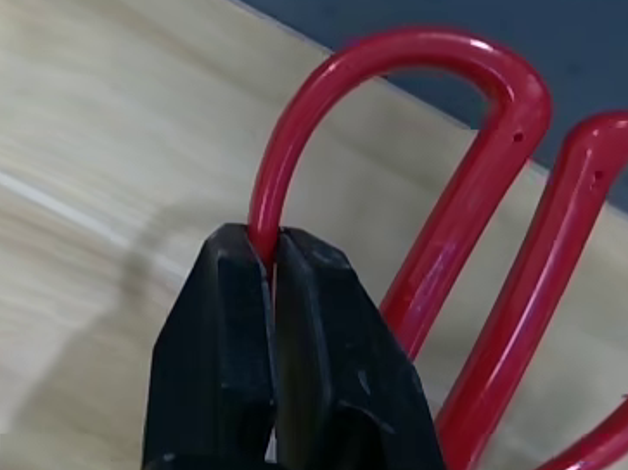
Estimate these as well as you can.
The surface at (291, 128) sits five inches from the camera.
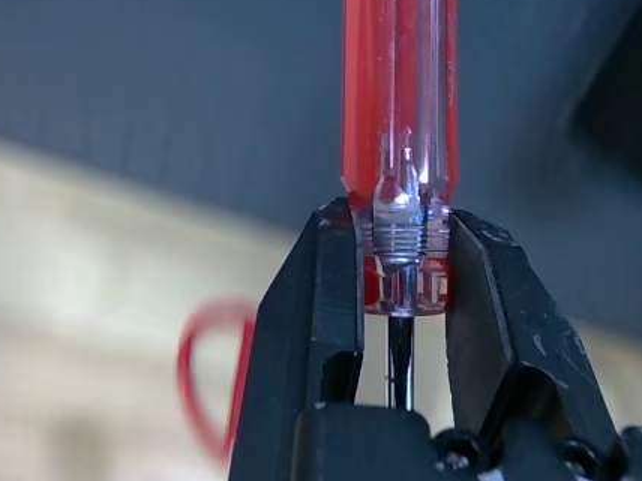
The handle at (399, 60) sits four inches from the camera.
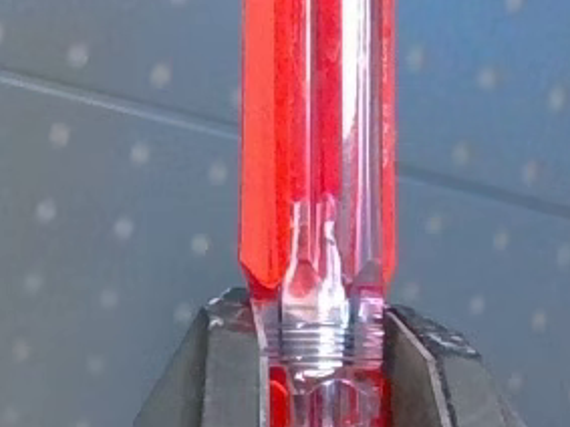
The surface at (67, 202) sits nine inches from the camera.
